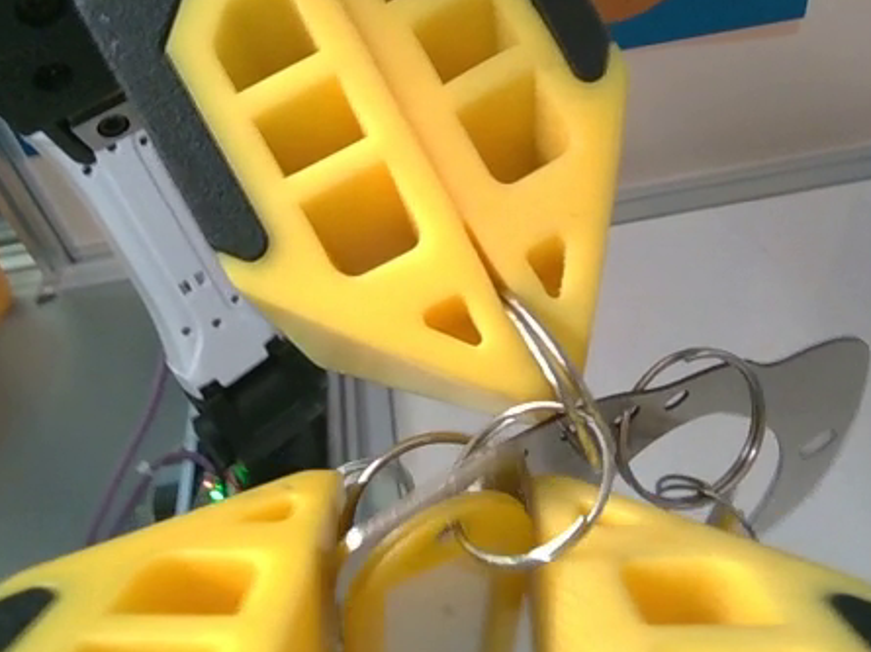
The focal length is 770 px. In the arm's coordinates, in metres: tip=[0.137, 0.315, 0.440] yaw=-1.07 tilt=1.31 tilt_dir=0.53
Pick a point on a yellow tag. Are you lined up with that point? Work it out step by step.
Yellow tag: at (427, 596)
Spot straight below the gripper: (437, 508)
Error right in the picture ≈ -0.001 m
Error up in the picture ≈ -0.011 m
Picture right, in the arm's axes = (cos(yaw), sin(yaw)) = (cos(-1.07), sin(-1.07)) = (0.480, -0.877)
Picture up, in the arm's axes = (-sin(yaw), cos(yaw)) = (0.877, 0.480)
Move = error right × picture right + error up × picture up = -0.001 × (0.480, -0.877) + (-0.011) × (0.877, 0.480) = (-0.010, -0.004) m
New position = tip + move = (0.137, 0.315) + (-0.010, -0.004) = (0.127, 0.311) m
Length of the move = √((-0.010)² + (-0.004)²) = 0.011 m
Lined up (within 0.02 m)? 0.011 < 0.02, so yes
